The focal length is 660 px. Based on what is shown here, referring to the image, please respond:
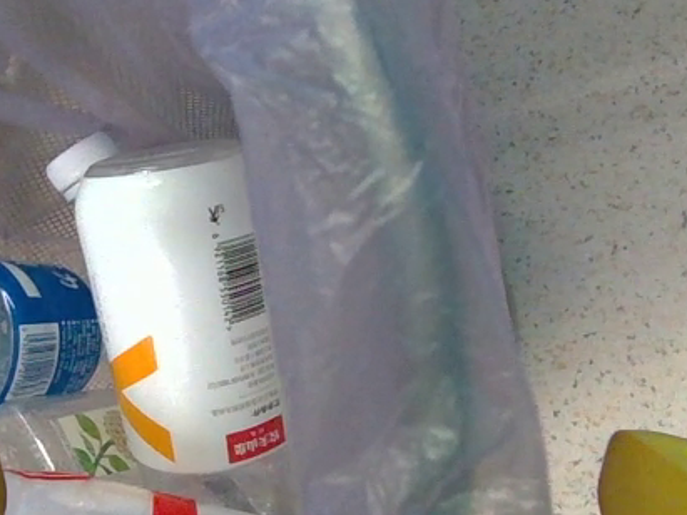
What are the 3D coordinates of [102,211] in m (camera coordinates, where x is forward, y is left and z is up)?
(0.201, 0.076, 0.015)

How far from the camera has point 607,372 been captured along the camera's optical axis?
32.3cm

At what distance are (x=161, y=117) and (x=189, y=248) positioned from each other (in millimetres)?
108

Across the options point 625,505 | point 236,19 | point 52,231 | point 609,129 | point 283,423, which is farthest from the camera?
point 609,129

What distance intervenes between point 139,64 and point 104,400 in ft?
0.454

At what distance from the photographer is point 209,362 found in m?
0.206

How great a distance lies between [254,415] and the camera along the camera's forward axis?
0.707 ft

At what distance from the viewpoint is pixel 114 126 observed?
0.890 feet

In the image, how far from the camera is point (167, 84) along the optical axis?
0.860 feet

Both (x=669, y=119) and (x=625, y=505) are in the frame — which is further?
(x=669, y=119)

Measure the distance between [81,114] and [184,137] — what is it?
0.052m

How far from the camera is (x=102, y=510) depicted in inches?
7.11

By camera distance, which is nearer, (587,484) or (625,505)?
(625,505)

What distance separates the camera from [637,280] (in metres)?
0.321

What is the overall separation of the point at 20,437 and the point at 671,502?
21.7 centimetres

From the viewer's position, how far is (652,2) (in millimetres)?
326

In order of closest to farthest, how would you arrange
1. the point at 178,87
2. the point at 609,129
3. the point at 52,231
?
the point at 178,87
the point at 52,231
the point at 609,129

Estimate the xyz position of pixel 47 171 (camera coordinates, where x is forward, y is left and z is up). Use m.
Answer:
(0.268, 0.126, 0.037)

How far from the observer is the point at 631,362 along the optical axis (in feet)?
1.047

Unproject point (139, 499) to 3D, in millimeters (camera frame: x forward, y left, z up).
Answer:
(188, 59, -70)

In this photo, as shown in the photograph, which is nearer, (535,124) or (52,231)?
(52,231)

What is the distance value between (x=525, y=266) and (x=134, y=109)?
0.204 meters

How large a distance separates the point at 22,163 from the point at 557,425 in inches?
10.85
